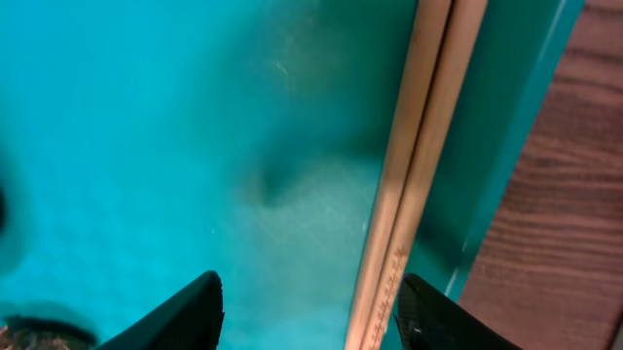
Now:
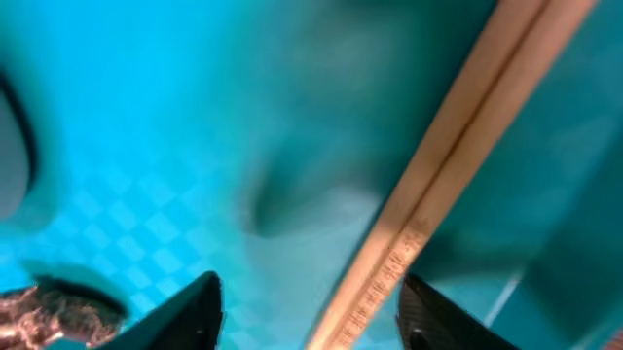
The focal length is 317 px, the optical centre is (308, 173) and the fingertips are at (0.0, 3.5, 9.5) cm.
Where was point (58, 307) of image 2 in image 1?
[30, 343]
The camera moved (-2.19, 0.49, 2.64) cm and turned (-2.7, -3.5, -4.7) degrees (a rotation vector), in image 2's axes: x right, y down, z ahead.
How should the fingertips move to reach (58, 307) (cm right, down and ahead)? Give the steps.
Match in image 1: (30, 343)
Lens distortion: small
Corrected for the turn = (30, 343) rotated by (2.7, 3.5, 4.7) degrees = (57, 296)
Shift in y = 296 − 307 = -11 px
Pixels from centre = 296 − 173 = 123 px
Depth = (focal length × move down − pixels from centre × move ahead) ÷ shift = (317 × 0.49 − 123 × 2.64) ÷ (-11) = (155.33 − 324.72) ÷ (-11) = -169.39 ÷ (-11) = 15.4 cm
Right of the camera ≈ -12.3 cm
Down from the camera ≈ 6.6 cm
From the fingertips = (right, down, depth) − fingertips = (-12.3, 6.6, 15.4) − (0.0, 3.5, 9.5) = (-12.3, 3.1, 5.9) cm
Between the fingers? no
